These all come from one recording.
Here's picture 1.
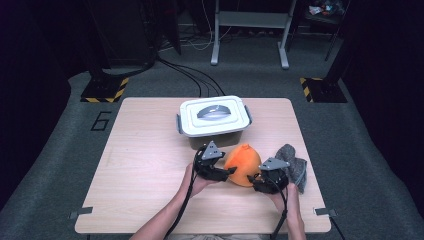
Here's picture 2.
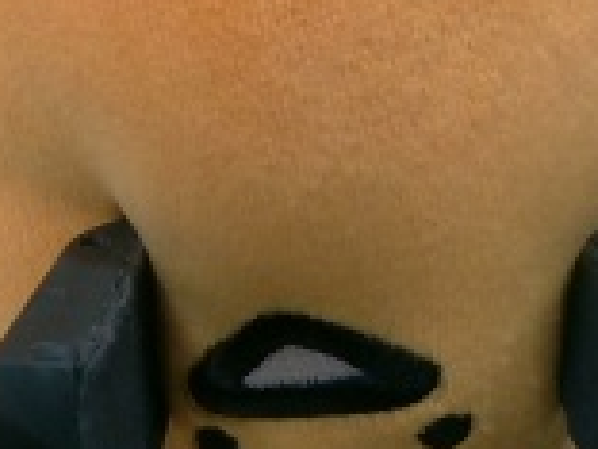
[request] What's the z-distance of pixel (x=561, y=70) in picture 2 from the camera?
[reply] 0.071 metres
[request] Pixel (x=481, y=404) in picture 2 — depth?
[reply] 0.085 metres
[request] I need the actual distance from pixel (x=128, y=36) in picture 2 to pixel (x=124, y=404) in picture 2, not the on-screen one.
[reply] 0.033 metres
